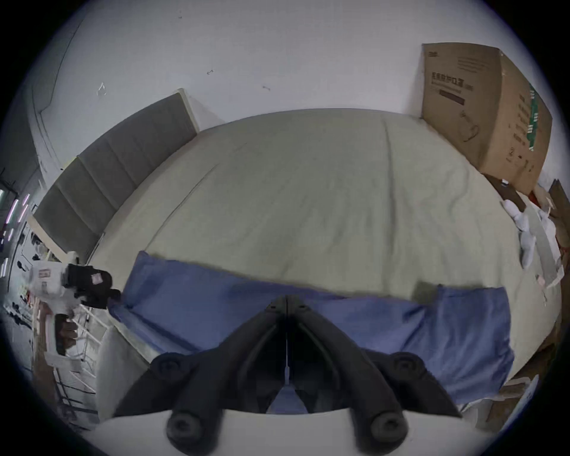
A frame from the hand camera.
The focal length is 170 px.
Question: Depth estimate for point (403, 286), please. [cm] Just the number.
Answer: 17.5

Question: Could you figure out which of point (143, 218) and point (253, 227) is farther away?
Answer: point (143, 218)

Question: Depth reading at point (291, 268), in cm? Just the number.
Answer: 22.4

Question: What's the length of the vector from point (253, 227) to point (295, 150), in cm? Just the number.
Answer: 29.0

